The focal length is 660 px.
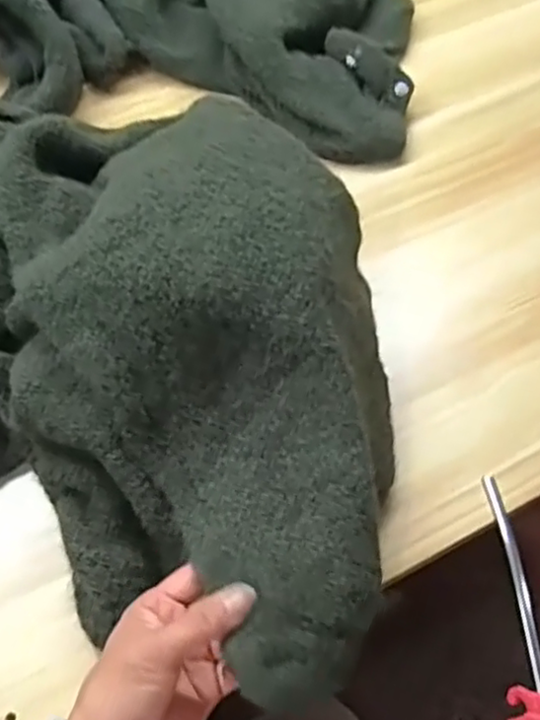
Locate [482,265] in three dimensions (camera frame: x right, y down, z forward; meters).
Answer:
(0.198, -0.088, 0.636)

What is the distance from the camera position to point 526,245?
2.120 feet

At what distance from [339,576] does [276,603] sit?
42 millimetres

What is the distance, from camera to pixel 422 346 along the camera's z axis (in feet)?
1.897

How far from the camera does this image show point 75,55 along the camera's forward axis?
2.486 feet

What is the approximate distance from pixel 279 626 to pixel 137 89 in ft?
2.230

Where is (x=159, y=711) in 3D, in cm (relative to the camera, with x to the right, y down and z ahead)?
(-5.8, 18.4, 33.9)

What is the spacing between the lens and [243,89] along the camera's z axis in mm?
762

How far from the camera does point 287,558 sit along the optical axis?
1.245 ft

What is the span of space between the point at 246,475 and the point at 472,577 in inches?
32.89

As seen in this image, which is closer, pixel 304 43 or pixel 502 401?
pixel 502 401

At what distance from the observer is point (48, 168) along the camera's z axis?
57.9 centimetres

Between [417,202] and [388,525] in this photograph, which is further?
[417,202]

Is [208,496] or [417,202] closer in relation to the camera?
[208,496]

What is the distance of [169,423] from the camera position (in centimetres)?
43.5

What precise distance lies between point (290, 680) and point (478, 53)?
0.765 metres

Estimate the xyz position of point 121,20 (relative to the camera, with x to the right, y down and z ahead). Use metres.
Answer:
(-0.178, -0.406, 0.798)

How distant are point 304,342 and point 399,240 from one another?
0.261m

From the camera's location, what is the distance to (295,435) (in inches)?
16.89

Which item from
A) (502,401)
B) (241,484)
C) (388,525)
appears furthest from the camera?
(502,401)

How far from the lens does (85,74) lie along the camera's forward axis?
0.804m

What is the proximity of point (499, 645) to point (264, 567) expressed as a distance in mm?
863

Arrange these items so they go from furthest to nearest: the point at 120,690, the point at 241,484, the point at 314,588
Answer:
the point at 241,484
the point at 314,588
the point at 120,690
